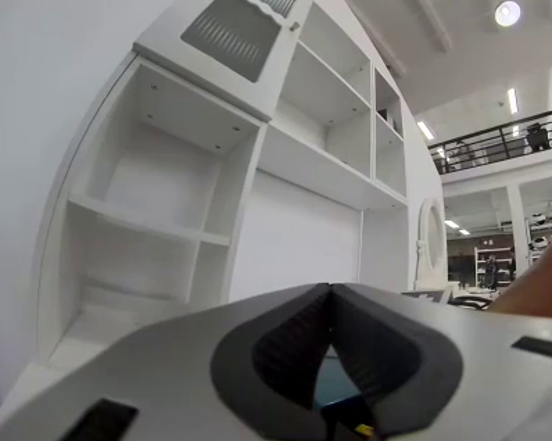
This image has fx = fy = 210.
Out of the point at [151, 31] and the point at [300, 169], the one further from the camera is the point at [300, 169].
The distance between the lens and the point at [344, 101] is 65.5 cm.
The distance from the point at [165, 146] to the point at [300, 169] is 38.5 cm.
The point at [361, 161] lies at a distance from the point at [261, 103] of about 41.6 cm.
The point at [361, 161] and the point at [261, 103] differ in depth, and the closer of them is the point at [261, 103].
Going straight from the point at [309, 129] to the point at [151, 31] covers 64.2 cm.
